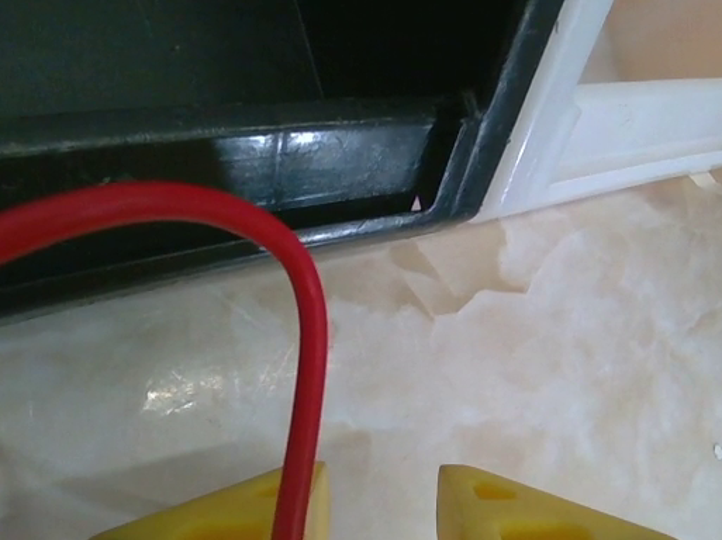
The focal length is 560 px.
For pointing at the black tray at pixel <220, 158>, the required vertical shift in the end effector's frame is up.
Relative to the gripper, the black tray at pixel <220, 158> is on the left.
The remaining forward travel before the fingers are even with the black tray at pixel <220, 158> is 8 mm.
